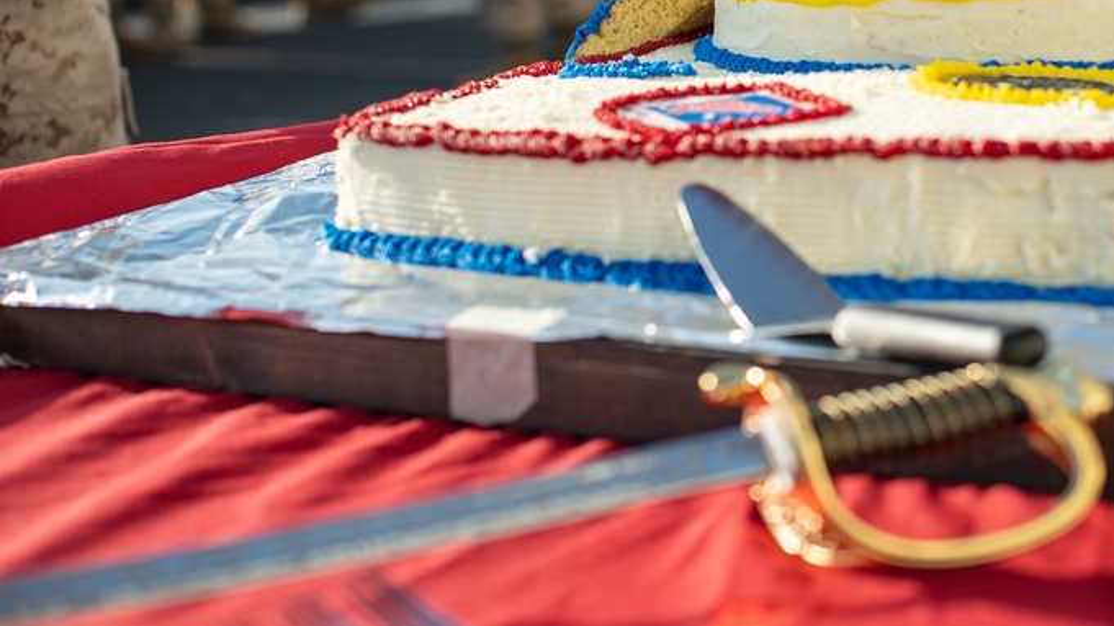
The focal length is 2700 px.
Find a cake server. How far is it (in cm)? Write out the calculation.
Position in the image: (817, 304)
Endpoints: (682, 223), (1033, 363)
Span in the image = √((1033 − 682)² + (363 − 223)²) = 378 px
True span ≈ 16.9 cm
Distance from the camera = focal length × true span / span in the image = 2700 × 16.9 / 378 = 120.7 cm
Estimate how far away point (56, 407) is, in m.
1.286
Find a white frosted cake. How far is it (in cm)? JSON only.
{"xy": [929, 116], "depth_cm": 133.8}
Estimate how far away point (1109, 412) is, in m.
1.127
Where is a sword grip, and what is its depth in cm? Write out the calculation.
Position in the image: (905, 432)
Endpoints: (768, 458), (1098, 445)
Span in the image = √((1098 − 768)² + (458 − 445)²) = 330 px
True span ≈ 13.1 cm
Distance from the camera = focal length × true span / span in the image = 2700 × 13.1 / 330 = 107.2 cm
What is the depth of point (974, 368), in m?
1.099
